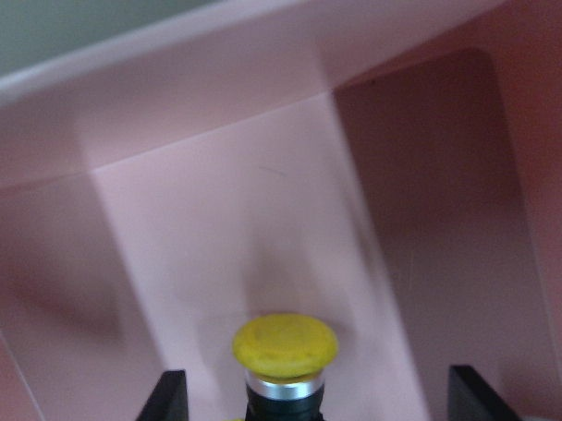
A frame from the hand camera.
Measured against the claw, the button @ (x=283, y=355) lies left.
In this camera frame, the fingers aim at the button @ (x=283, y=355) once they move up.
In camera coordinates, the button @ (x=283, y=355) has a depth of 14.3 centimetres.
